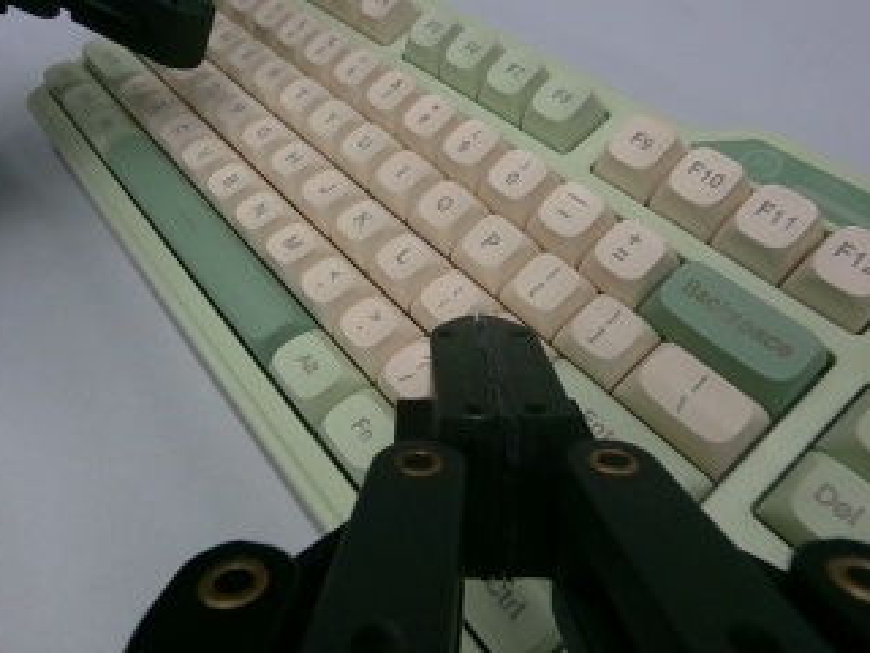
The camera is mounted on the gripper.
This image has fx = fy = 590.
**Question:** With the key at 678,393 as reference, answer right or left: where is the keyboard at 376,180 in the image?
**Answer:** left

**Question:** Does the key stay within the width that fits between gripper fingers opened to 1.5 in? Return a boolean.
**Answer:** true

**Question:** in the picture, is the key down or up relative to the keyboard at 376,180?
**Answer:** down

